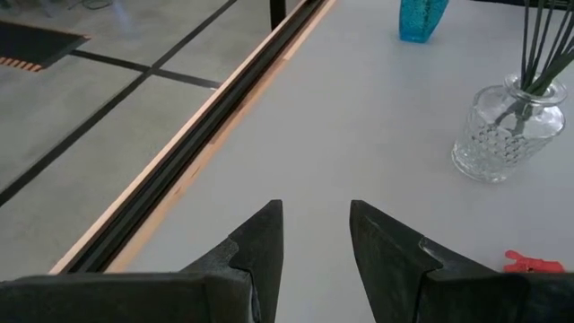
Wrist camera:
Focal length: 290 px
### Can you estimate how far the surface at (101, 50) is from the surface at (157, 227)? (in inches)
99.3in

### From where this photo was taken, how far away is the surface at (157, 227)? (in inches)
11.3in

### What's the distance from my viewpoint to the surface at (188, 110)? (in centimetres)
172.2cm

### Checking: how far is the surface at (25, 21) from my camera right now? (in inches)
101.1in

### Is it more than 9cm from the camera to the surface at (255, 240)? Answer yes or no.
No

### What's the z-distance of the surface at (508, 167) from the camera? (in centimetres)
28.6cm

